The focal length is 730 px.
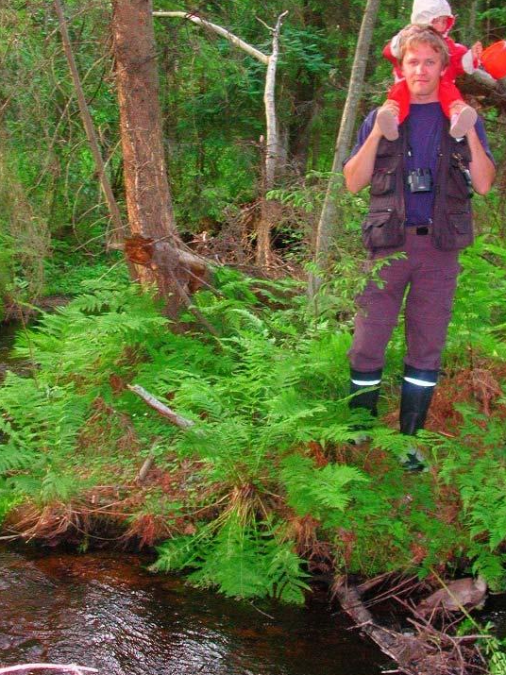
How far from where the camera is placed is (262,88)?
1205 cm

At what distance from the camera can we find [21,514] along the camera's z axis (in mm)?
5106

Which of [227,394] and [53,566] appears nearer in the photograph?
[53,566]

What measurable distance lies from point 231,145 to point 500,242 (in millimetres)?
5485

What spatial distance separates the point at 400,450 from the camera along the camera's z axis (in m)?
4.46

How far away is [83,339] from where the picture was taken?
604 cm

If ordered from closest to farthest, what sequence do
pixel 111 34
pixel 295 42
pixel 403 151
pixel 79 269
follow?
pixel 403 151 < pixel 111 34 < pixel 295 42 < pixel 79 269

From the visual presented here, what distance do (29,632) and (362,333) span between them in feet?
8.45

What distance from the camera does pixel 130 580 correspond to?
4493 millimetres

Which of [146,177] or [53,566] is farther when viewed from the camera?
[146,177]

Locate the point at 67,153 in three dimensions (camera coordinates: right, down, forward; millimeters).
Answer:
(-1747, -1734, 6821)

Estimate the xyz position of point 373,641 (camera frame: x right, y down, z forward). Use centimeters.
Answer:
(66, 166, 399)

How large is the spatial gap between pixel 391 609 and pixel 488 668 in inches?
28.7

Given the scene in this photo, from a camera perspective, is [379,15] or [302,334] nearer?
[302,334]

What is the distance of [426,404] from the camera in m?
4.71

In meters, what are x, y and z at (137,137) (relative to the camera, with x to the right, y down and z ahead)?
(-1.01, -1.74, 6.31)

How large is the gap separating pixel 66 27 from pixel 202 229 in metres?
5.85

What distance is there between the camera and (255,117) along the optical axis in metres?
11.9

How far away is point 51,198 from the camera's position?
7.33 meters

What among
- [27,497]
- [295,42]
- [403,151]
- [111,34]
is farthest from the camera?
[295,42]

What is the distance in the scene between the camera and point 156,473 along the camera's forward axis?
17.1 feet

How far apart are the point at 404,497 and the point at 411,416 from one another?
0.51 metres

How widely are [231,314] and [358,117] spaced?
243 inches
